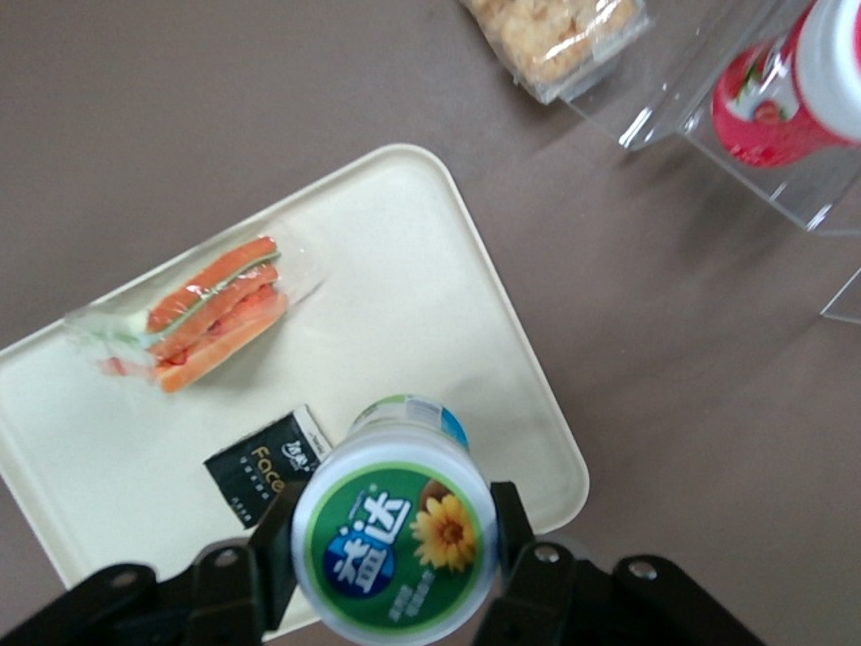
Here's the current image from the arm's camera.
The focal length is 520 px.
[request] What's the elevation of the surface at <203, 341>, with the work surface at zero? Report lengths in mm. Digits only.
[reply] 73
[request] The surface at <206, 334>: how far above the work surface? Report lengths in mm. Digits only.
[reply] 70
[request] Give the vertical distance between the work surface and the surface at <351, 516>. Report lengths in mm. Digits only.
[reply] 210
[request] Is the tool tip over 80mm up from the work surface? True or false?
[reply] true
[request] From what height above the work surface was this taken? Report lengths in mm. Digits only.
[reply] 332
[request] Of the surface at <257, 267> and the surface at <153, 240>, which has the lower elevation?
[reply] surface at <153, 240>
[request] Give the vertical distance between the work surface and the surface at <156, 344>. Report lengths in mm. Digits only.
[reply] 101
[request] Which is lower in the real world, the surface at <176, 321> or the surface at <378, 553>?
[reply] surface at <176, 321>
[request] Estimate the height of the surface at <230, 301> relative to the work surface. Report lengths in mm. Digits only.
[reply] 52
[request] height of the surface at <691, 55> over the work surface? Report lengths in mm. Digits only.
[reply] 0
